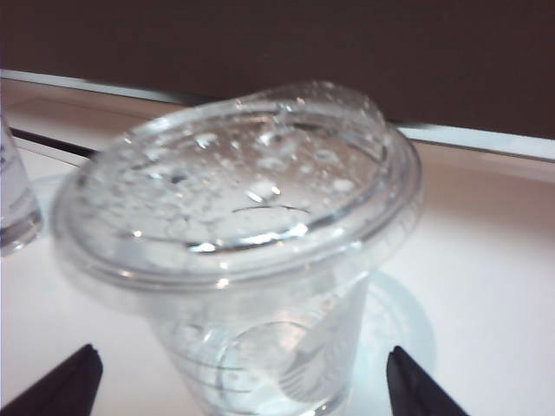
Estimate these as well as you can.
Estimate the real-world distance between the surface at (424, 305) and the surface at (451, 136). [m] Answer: Approximately 0.193 m
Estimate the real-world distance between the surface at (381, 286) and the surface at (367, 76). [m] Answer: Approximately 0.188 m
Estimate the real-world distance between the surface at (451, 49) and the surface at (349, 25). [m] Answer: Approximately 0.079 m
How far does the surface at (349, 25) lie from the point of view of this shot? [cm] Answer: Approximately 30.8 cm
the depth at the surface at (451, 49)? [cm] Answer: Approximately 27.9 cm
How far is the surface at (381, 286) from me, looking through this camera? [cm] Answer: Approximately 21.0 cm
